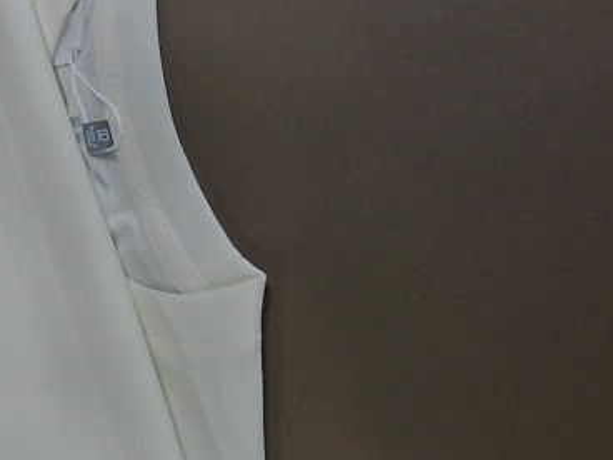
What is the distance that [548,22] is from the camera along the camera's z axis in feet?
0.923

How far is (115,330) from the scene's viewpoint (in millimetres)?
310

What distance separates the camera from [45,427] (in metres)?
0.315

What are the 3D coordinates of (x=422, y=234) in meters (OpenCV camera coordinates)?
(0.042, 0.001, 0.285)

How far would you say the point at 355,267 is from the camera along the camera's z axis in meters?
0.290

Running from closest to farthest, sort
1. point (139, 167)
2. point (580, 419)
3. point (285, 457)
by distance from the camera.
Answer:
point (580, 419), point (285, 457), point (139, 167)

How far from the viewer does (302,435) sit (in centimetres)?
28.8

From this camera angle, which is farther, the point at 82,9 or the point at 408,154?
the point at 82,9

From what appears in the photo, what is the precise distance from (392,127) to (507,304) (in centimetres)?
7.7

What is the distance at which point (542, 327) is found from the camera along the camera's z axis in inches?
10.66

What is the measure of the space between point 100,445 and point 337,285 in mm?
116

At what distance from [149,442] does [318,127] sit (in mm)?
141

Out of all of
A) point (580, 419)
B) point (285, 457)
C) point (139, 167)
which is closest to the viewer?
point (580, 419)

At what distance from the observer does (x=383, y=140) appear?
0.292 meters

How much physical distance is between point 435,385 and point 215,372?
0.083 m

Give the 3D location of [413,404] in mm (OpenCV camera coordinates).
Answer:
(38, 62, 279)

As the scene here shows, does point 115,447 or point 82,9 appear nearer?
point 115,447

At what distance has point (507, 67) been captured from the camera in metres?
0.284

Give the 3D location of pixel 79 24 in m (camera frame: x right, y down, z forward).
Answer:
(-0.100, -0.091, 0.333)

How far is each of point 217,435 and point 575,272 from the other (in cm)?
14.4

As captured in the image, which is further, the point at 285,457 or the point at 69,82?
the point at 69,82

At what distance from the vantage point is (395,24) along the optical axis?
296mm

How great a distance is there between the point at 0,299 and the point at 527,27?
23.9cm
